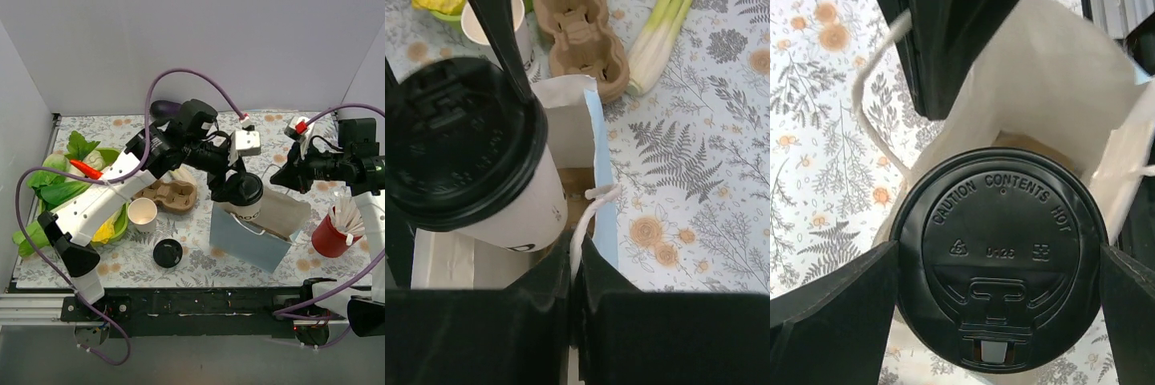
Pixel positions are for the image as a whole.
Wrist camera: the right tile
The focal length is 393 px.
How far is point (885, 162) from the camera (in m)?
0.495
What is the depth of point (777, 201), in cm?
48.1
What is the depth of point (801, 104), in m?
0.507
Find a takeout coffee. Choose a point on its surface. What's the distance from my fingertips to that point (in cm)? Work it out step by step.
Where the fingertips would meet: pixel (998, 253), depth ≈ 14.9 cm
Takeout coffee: pixel (998, 258), depth ≈ 14.3 cm
Forward = object depth - fingertip depth = 14.3 - 14.9 = -0.6 cm
Right of the fingertips ≈ 0.0 cm
Down from the fingertips ≈ 0.1 cm
Straight-line distance = √(forward² + right² + down²) = √((-0.6)² + 0.0² + 0.1²) = 0.6 cm
